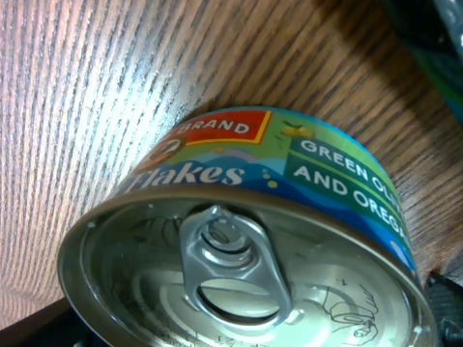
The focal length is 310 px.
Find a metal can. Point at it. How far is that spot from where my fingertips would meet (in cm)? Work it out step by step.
Where the fingertips would meet: at (274, 287), depth: about 9.5 cm
Metal can: at (238, 249), depth: about 5.4 cm
Forward = object depth - fingertip depth = 5.4 - 9.5 = -4.1 cm
Right of the fingertips: about -0.6 cm
Down from the fingertips: about -2.2 cm
Distance = sqrt(forward^2 + right^2 + down^2) = sqrt((-4.1)^2 + (-0.6)^2 + (-2.2)^2) = 4.7 cm
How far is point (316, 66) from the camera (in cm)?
6.4
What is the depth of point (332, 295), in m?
0.06
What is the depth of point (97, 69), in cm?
7.2
